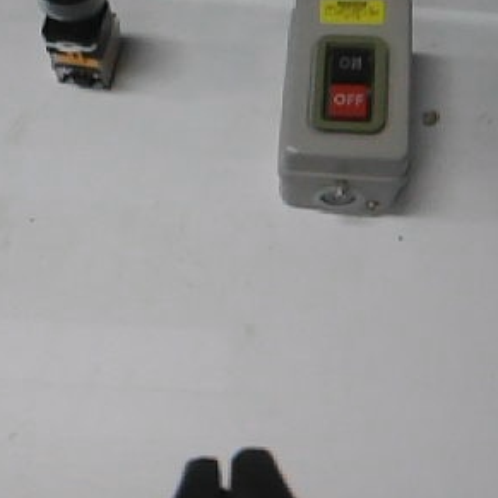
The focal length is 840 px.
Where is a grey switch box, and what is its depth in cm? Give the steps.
Location: (343, 163)
Opposite edges: (283, 100), (410, 102)
Apparent size = √((410 - 283)² + (102 - 100)²) = 127 px
Physical size ≈ 5.7 cm
Distance from the camera = focal length · physical size / apparent size = 840 · 5.7 / 127 = 37.7 cm
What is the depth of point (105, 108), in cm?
44.8
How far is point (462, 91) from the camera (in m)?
0.447
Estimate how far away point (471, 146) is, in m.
0.432
